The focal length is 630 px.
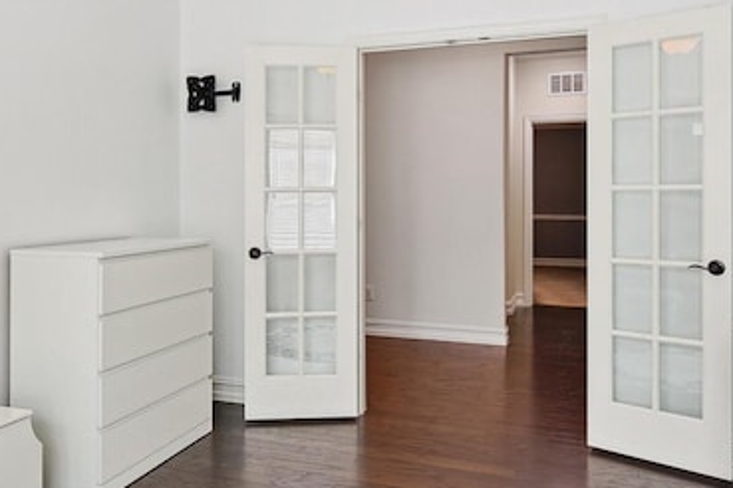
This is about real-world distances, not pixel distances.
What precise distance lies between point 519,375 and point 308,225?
1.88 metres

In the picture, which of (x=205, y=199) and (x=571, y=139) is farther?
(x=571, y=139)

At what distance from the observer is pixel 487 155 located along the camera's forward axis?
5186 millimetres

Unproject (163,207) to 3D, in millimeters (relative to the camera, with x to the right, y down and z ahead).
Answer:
(-1214, -227, 3752)

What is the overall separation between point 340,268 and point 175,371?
1027 millimetres

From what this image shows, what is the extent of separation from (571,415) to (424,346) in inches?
68.3

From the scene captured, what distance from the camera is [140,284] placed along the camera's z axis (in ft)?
9.09

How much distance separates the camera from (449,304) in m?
5.36

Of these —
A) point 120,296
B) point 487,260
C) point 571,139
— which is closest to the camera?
point 120,296

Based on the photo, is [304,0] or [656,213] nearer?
[656,213]

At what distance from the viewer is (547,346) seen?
16.9 ft

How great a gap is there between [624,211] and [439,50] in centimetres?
270

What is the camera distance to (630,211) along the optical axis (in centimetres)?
302

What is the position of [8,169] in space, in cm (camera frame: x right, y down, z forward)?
(-155, -33, 270)

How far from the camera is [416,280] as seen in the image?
5430 millimetres

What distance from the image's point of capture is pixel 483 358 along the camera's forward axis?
4.82m

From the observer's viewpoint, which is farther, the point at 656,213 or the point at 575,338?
the point at 575,338

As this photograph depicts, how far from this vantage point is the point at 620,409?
10.1 feet

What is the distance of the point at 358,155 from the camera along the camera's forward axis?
353cm

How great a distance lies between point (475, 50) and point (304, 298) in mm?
2779

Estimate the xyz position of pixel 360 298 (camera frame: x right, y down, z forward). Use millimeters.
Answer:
(-33, 303, 3596)

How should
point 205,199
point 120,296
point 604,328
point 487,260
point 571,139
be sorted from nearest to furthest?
1. point 120,296
2. point 604,328
3. point 205,199
4. point 487,260
5. point 571,139

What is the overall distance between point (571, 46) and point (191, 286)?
3427mm
